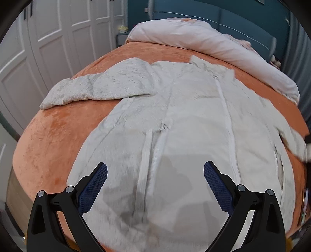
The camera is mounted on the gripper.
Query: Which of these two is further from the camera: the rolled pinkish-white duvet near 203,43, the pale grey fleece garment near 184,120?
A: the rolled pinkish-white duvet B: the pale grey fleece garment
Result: A
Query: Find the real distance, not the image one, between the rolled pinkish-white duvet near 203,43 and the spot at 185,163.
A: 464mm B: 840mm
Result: B
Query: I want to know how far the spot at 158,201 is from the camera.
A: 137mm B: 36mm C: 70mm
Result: A
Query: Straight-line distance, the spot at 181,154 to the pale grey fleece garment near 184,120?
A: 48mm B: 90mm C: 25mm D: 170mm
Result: B
